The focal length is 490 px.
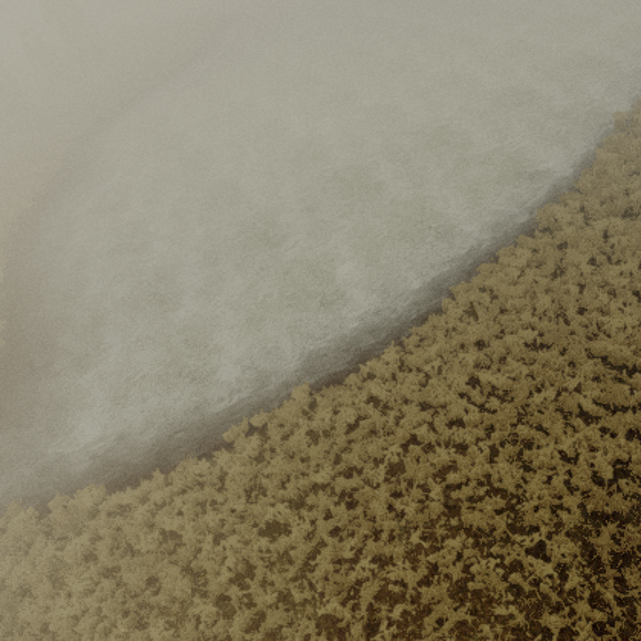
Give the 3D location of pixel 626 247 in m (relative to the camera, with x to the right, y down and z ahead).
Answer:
(9.75, -2.34, 14.58)

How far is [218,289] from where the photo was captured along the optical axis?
65.5ft

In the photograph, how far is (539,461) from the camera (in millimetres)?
10941

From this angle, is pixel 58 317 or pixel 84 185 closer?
pixel 58 317

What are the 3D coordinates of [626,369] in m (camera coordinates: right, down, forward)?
(7.98, 1.27, 12.01)

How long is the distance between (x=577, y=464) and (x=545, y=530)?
1.76 metres

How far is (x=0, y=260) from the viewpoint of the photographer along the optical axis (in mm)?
25927

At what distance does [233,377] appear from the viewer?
640 inches

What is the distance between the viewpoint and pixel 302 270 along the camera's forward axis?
765 inches

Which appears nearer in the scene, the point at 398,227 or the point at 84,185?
the point at 398,227

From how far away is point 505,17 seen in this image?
3416 centimetres

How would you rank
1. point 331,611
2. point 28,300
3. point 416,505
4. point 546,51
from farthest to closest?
point 546,51 → point 28,300 → point 416,505 → point 331,611

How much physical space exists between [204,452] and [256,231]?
438 inches

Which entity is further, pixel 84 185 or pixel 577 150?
pixel 84 185

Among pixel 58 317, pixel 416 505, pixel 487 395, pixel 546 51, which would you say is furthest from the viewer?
pixel 546 51

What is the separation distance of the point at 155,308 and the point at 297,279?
5843 millimetres

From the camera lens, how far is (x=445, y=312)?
1524 cm

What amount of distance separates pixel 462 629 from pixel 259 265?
48.3 ft

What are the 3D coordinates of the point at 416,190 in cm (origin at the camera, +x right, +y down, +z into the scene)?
(432, -577, 2119)

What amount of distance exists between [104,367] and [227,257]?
646 centimetres
